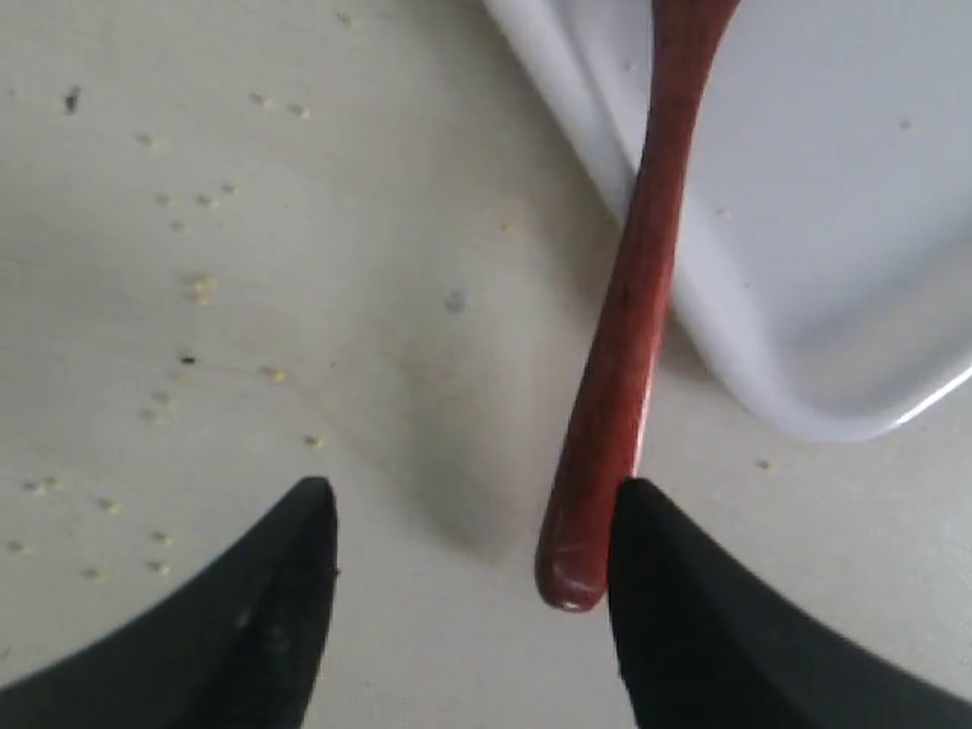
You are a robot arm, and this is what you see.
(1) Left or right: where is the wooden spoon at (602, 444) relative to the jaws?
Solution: The answer is right.
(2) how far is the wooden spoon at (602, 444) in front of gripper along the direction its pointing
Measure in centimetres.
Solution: Roughly 1.4 centimetres.
